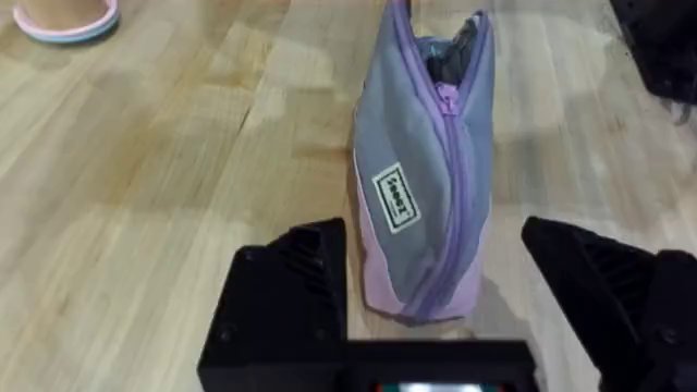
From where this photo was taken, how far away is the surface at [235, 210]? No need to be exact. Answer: Close to 0.27 m.
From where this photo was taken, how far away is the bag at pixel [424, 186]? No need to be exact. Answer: Close to 0.21 m.
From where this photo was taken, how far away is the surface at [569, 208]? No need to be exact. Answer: Close to 0.31 m.
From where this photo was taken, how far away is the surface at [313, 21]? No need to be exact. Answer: Close to 0.40 m.
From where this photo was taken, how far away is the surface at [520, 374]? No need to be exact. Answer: Close to 0.10 m.
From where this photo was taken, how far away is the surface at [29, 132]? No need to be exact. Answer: Close to 0.29 m.
